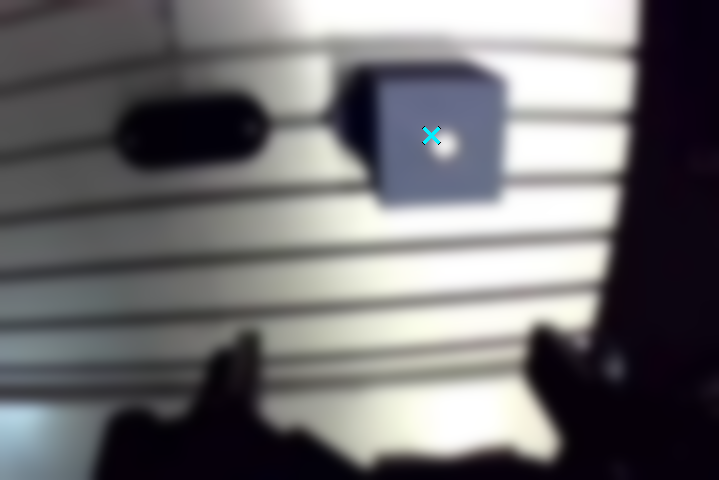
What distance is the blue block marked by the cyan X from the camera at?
Looks like 11.5 in.

